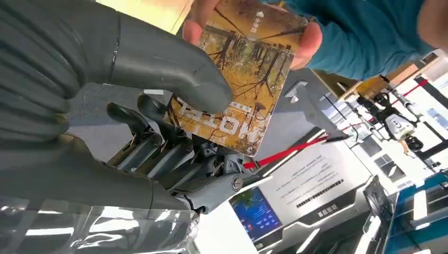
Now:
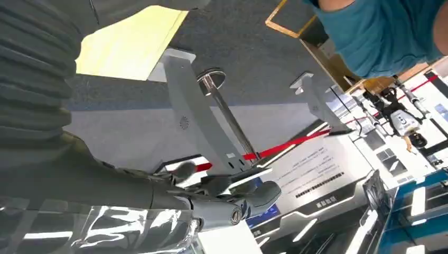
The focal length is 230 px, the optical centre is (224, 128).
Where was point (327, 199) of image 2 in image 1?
[329, 208]
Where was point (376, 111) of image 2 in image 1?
[371, 117]
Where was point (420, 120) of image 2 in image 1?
[415, 123]
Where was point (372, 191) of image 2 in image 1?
[373, 197]
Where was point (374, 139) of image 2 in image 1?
[371, 145]
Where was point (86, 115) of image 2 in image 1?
[83, 129]
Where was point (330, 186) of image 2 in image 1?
[330, 194]
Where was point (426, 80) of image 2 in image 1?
[416, 84]
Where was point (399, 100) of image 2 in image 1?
[392, 105]
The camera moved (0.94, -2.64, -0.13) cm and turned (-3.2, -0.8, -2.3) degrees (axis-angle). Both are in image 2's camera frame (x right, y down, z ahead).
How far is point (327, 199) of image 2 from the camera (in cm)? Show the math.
In image 1: (329, 208)
Lens distortion: small
Without the rotation = (329, 208) rotated by (3.2, 0.8, 2.3) degrees = (328, 198)
Disparity in x = 328 − 327 = 1 px, too small to triangulate
Depth ≈ 539.9 cm
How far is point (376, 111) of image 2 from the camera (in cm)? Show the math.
In image 1: (371, 117)
Lens distortion: small
Without the rotation = (371, 117) rotated by (3.2, 0.8, 2.3) degrees = (377, 110)
Disparity in x = 377 − 376 = 1 px, too small to triangulate
Depth ≈ 379.6 cm
